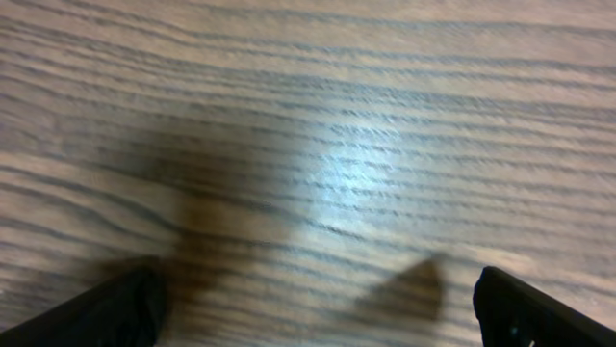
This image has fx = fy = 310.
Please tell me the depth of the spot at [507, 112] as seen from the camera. 12.0 centimetres.
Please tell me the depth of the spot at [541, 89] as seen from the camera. 12.2 centimetres.
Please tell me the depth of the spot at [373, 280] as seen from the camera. 10.9 centimetres.
